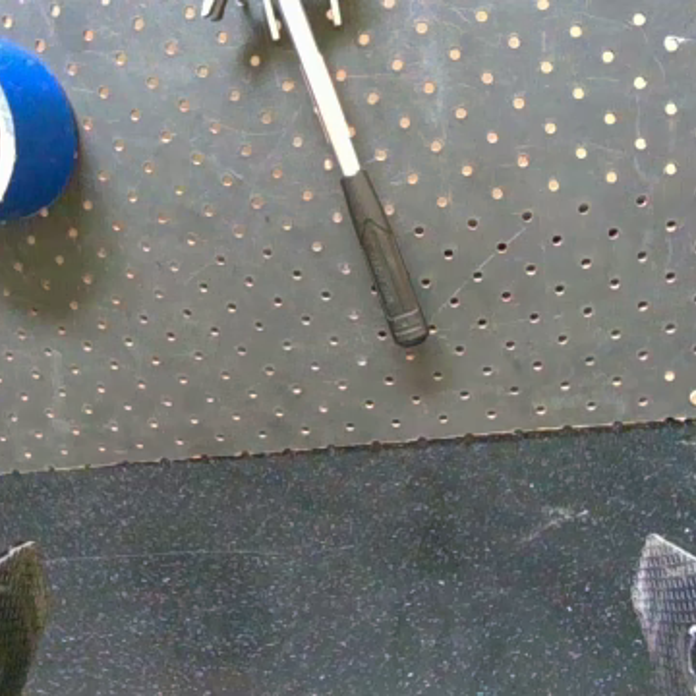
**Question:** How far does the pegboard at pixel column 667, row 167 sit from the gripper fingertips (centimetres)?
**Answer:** 25.5

